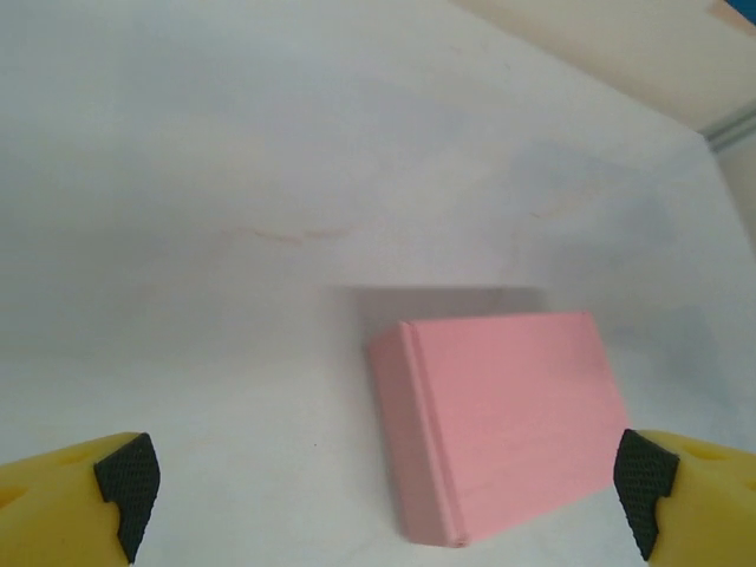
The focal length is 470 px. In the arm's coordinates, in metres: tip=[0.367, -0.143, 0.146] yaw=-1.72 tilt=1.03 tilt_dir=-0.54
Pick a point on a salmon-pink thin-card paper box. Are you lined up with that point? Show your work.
Salmon-pink thin-card paper box: at (502, 410)
Spot straight below the gripper: (218, 485)
Offset right in the image ≈ 0.125 m
Offset up in the image ≈ 0.036 m
Image right, in the arm's axes = (cos(yaw), sin(yaw)) = (cos(-1.72), sin(-1.72)) = (-0.149, -0.989)
Image up, in the arm's axes = (-sin(yaw), cos(yaw)) = (0.989, -0.149)
Move = offset right × image right + offset up × image up = 0.125 × (-0.149, -0.989) + 0.036 × (0.989, -0.149) = (0.017, -0.129) m
New position = tip + move = (0.367, -0.143) + (0.017, -0.129) = (0.384, -0.272) m
Distance to move = √(0.017² + (-0.129)²) = 0.130 m
Lined up (within 0.02 m)? 0.130 ≥ 0.02, so no
